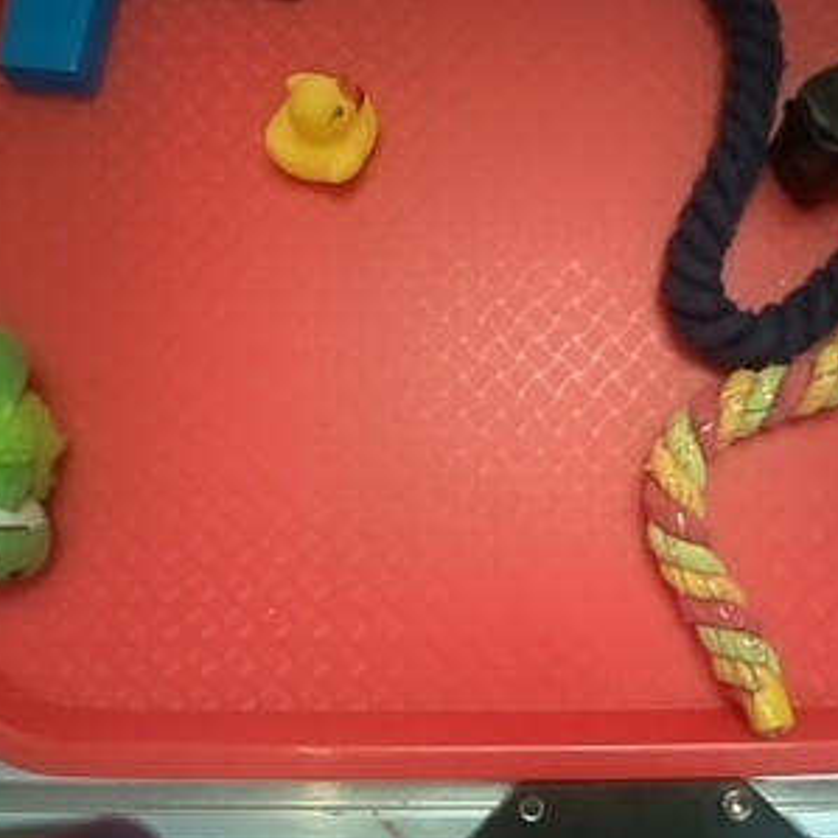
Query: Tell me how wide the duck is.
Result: 1.3 in.
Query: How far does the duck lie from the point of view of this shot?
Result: 10.8 in.
